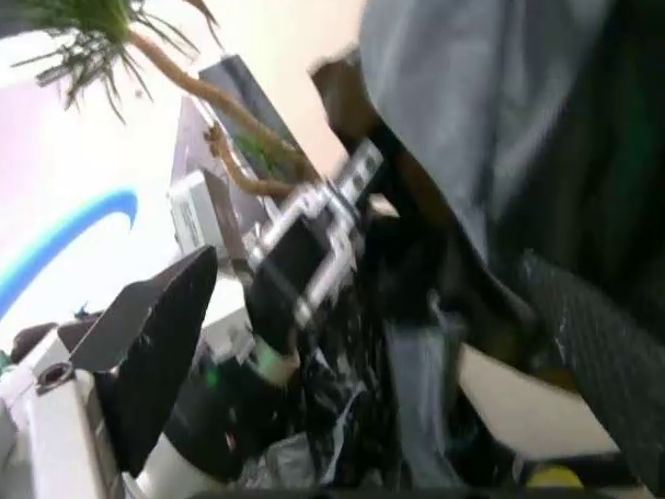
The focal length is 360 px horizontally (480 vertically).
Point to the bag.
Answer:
[495,116]

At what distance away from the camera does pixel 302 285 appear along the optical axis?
0.19m

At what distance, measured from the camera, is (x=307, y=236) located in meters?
0.20

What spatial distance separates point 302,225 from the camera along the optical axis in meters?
0.20

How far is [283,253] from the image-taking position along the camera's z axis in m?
0.19
